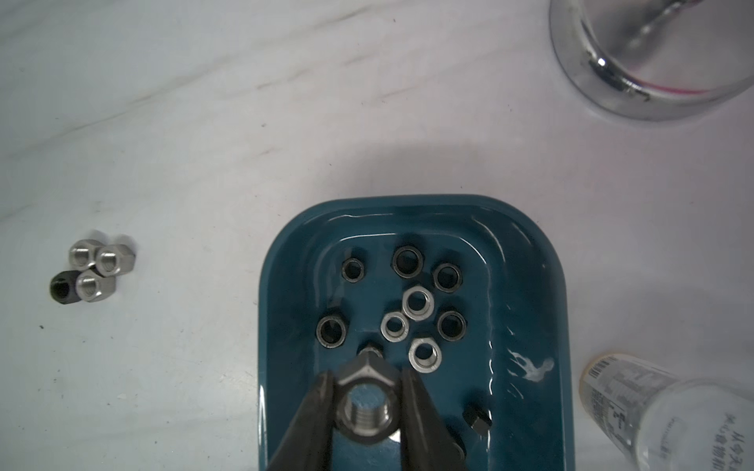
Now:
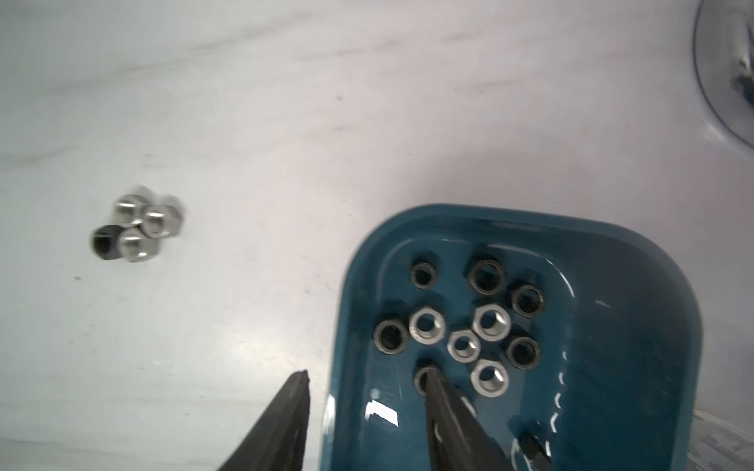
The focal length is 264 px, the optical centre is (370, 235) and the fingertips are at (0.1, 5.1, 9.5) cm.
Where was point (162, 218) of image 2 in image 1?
[114, 256]
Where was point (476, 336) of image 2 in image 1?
[405, 317]
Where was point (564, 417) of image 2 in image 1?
[498, 380]
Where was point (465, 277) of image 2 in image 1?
[391, 265]
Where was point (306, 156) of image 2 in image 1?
[239, 180]
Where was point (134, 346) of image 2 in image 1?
[99, 383]
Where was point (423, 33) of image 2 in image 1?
[328, 60]
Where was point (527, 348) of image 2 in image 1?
[456, 321]
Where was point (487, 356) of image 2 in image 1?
[421, 335]
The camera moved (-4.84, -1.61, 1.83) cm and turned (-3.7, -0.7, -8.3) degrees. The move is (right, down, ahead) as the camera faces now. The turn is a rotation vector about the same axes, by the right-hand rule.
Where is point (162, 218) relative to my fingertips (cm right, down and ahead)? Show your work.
Same point in image 1: (114, 256)
Lens distortion: small
Corrected for the turn = (114, 256) rotated by (3.7, 0.7, 8.3) degrees = (121, 202)
Parallax in x = 121 − 162 = -41 px
Pixels from centre = 121 − 370 = -249 px
Depth = (focal length × move right − pixels from centre × move ahead) ÷ parallax = (264 × (-4.84) − (-249) × 1.83) ÷ (-41) = (-1277.76 − (-455.67)) ÷ (-41) = -822.09 ÷ (-41) = 20.1 cm
Right of the camera = (x − centre x) × depth ÷ focal length = (162 − 370) × 20.1 ÷ 264 = -15.8 cm
Down from the camera = (y − centre y) × depth ÷ focal length = (218 − 235) × 20.1 ÷ 264 = -1.3 cm
Offset = (right, down, depth) − fingertips = (-15.8, -1.3, 20.1) − (0.1, 5.1, 9.5) = (-15.9, -6.4, 10.6) cm
Between the fingers? no
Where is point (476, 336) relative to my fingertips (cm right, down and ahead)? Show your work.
Same point in image 1: (405, 317)
Lens distortion: small
Corrected for the turn = (405, 317) rotated by (3.7, 0.7, 8.3) degrees = (397, 303)
Parallax in x = 397 − 476 = -79 px
Pixels from centre = 397 − 370 = 27 px
Depth = (focal length × move right − pixels from centre × move ahead) ÷ parallax = (264 × (-4.84) − 27 × 1.83) ÷ (-79) = (-1277.76 − 49.41) ÷ (-79) = -1327.17 ÷ (-79) = 16.8 cm
Right of the camera ≈ 6.8 cm
Down from the camera ≈ 6.0 cm
Offset = (right, down, depth) − fingertips = (6.8, 6.0, 16.8) − (0.1, 5.1, 9.5) = (6.7, 0.9, 7.3) cm
Between the fingers? no
